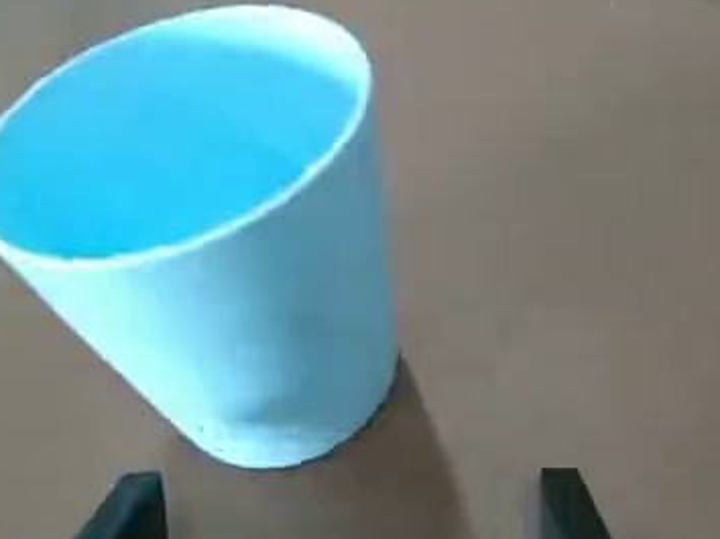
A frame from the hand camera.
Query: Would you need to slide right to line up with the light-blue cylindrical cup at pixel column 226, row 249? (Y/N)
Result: N.
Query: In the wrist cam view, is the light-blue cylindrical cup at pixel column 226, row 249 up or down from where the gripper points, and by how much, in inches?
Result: up 2
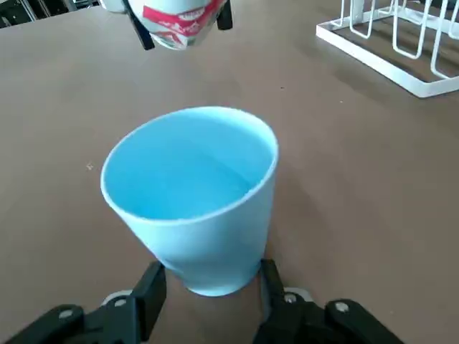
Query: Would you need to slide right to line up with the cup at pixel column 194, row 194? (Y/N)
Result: N.
